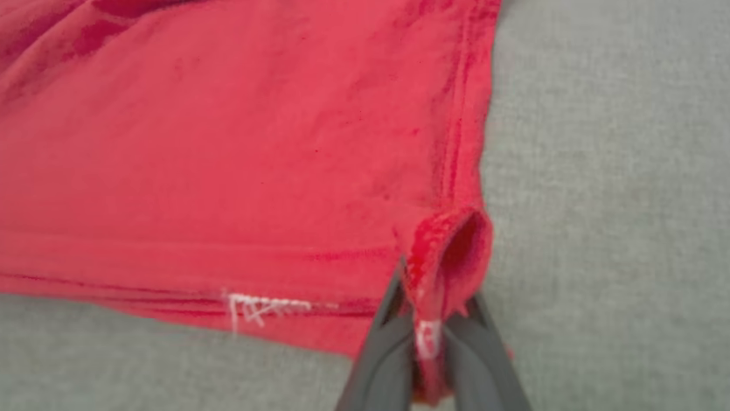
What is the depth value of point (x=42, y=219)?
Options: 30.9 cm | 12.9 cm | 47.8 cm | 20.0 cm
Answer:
20.0 cm
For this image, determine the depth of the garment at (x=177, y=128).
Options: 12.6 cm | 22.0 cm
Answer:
22.0 cm
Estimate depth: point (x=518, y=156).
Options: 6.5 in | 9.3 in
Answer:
6.5 in
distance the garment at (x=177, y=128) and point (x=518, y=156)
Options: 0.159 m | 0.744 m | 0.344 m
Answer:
0.159 m
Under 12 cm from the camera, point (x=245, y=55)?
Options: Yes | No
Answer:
No
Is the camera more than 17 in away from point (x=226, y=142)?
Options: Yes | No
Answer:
No
